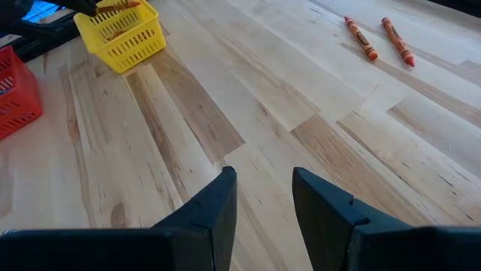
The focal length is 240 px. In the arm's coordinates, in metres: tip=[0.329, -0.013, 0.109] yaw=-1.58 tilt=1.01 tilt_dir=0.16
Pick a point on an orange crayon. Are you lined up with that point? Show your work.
Orange crayon: at (408, 56)
Where the gripper would land if lowered straight down: (293, 239)
Gap right in the image ≈ 0.150 m
Gap up in the image ≈ 0.187 m
Image right, in the arm's axes = (cos(yaw), sin(yaw)) = (cos(-1.58), sin(-1.58)) = (-0.009, -1.000)
Image up, in the arm's axes = (-sin(yaw), cos(yaw)) = (1.000, -0.009)
Move = gap right · image right + gap up · image up = 0.150 · (-0.009, -1.000) + 0.187 · (1.000, -0.009) = (0.186, -0.152) m
New position = tip + move = (0.329, -0.013) + (0.186, -0.152) = (0.515, -0.165) m
Distance to move = √(0.186² + (-0.152)²) = 0.240 m
Lined up (within 0.02 m)? 0.240 ≥ 0.02, so no
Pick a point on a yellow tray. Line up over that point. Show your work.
Yellow tray: at (124, 50)
Where the gripper would land if lowered straight down: (293, 239)
Gap right in the image ≈ -0.218 m
Gap up in the image ≈ 0.266 m
Image right, in the arm's axes = (cos(yaw), sin(yaw)) = (cos(-1.58), sin(-1.58)) = (-0.009, -1.000)
Image up, in the arm's axes = (-sin(yaw), cos(yaw)) = (1.000, -0.009)
Move = gap right · image right + gap up · image up = -0.218 · (-0.009, -1.000) + 0.266 · (1.000, -0.009) = (0.268, 0.216) m
New position = tip + move = (0.329, -0.013) + (0.268, 0.216) = (0.597, 0.203) m
Distance to move = √(0.268² + 0.216²) = 0.344 m
Lined up before moving (within 0.02 m)? 0.344 ≥ 0.02, so no
